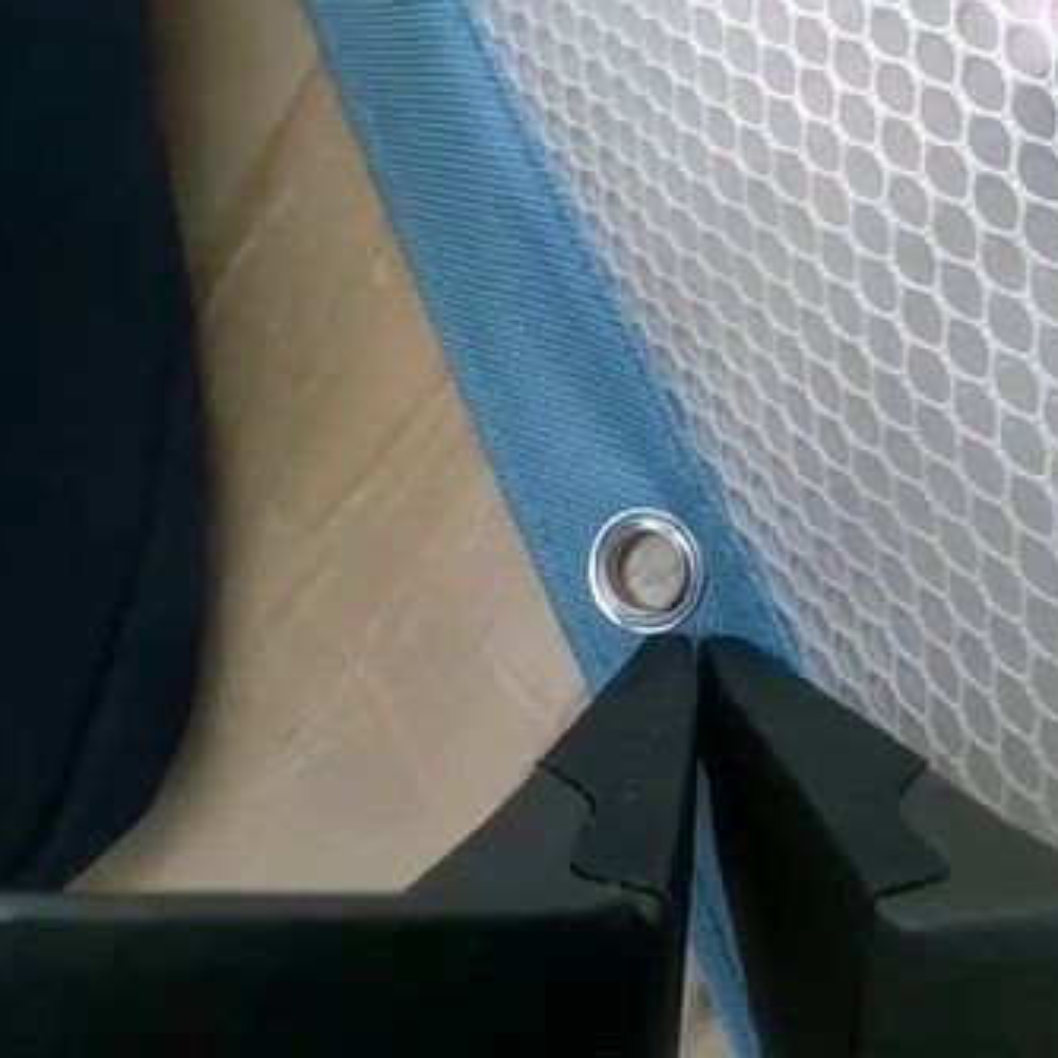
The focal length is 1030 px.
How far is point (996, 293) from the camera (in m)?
0.10
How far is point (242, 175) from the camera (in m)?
0.14
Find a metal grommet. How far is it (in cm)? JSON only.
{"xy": [641, 530], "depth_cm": 11.2}
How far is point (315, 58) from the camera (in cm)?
13.5
